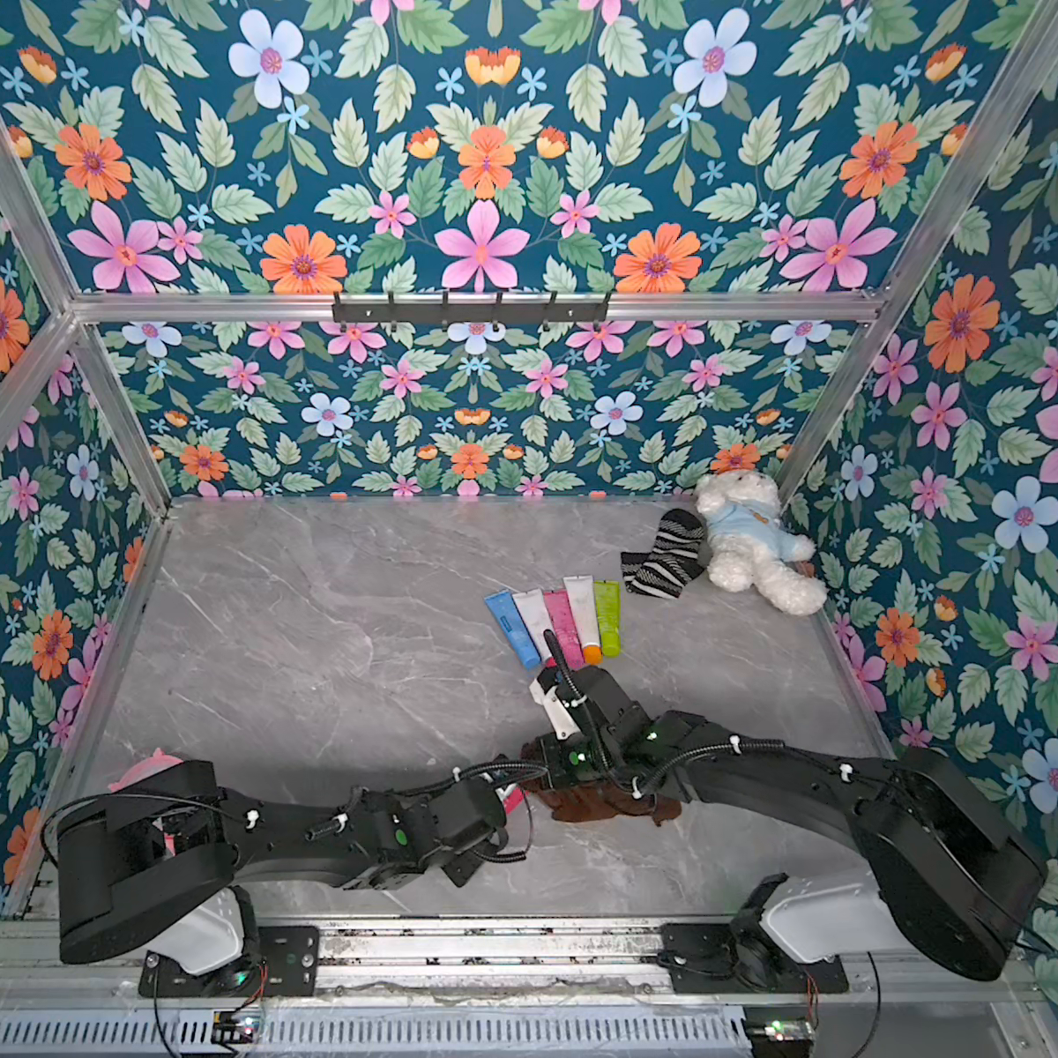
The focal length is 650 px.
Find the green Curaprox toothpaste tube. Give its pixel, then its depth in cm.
(608, 592), 108.0 cm
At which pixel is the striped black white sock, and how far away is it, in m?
(681, 550), 1.119 m
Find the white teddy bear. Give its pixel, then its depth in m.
(751, 549), 1.044 m
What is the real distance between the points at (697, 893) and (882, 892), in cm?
39.2
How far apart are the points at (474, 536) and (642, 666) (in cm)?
36.6
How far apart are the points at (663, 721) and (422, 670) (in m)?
0.409
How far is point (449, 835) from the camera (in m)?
0.652
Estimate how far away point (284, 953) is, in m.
0.754
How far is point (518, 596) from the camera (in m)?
1.077
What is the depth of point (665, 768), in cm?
60.3
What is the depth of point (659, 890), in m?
0.803
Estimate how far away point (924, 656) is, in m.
0.911
